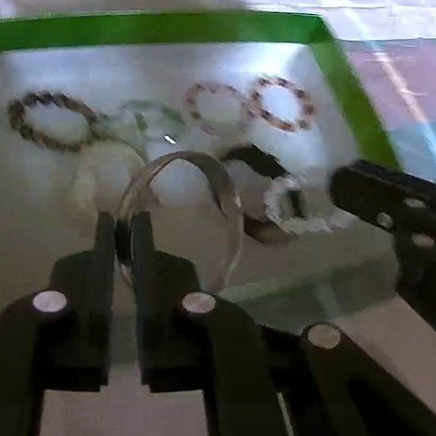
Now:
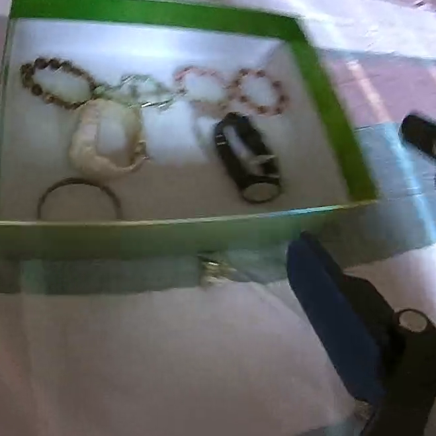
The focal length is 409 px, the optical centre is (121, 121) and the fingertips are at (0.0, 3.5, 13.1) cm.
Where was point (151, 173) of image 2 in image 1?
[162, 221]
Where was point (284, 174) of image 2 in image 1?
[313, 204]
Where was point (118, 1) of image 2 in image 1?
[111, 19]
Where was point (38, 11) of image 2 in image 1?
[21, 41]
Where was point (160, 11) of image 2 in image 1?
[160, 26]
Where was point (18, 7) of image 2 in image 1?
out of view
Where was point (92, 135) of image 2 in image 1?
[89, 191]
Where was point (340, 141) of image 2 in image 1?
[375, 152]
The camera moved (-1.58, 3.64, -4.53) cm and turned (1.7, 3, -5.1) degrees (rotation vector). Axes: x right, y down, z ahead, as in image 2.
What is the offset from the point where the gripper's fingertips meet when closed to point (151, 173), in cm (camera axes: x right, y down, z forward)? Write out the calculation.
Same point in image 1: (162, 221)
Lens distortion: small
Without the rotation = (162, 221) rotated by (-1.7, -3, 5.1) degrees = (131, 236)
Parallax in y = 236 - 173 = 63 px
Pixels from centre = 236 - 121 = 115 px
Depth = (focal length * move down - pixels from centre * move ahead) / parallax = (409 * 3.64 - 115 * (-4.53)) / 63 = (1488.76 - (-520.95)) / 63 = 2009.71 / 63 = 31.9 cm
Right of the camera = (x - centre x) * depth / focal length = (151 - 121) * 31.9 / 409 = 2.3 cm
Down from the camera = (y - centre y) * depth / focal length = (173 - 121) * 31.9 / 409 = 4.1 cm
Offset = (right, down, depth) - fingertips = (2.3, 4.1, 31.9) - (0.0, 3.5, 13.1) = (2.3, 0.6, 18.8) cm
Is that point where the fingertips would close? no
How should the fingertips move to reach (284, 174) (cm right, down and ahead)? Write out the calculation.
Same point in image 1: (313, 204)
Lens distortion: too large to triangulate
Depth: about 34.0 cm
Right of the camera: about 14.4 cm
Down from the camera: about 4.7 cm
Offset = (right, down, depth) - fingertips = (14.4, 4.7, 34.0) - (0.0, 3.5, 13.1) = (14.4, 1.2, 20.9) cm
Is that point where the fingertips would close? no
